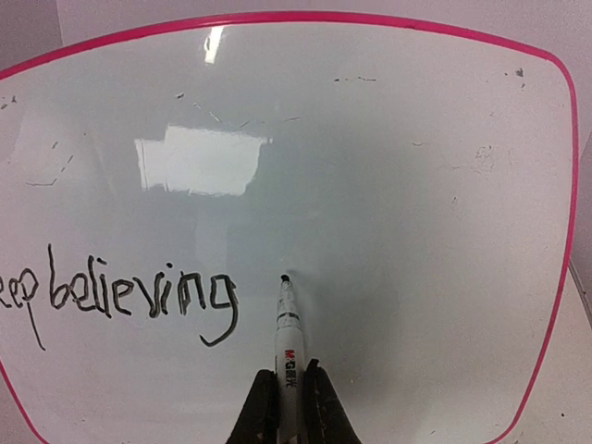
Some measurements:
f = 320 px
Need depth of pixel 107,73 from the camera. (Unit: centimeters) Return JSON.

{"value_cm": 13.2}

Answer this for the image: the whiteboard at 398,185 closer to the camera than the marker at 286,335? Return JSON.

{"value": false}

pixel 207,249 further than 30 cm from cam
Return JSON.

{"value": false}

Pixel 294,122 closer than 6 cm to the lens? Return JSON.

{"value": false}

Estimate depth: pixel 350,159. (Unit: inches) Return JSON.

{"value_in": 5.7}

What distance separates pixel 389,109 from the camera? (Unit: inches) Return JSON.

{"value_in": 5.5}

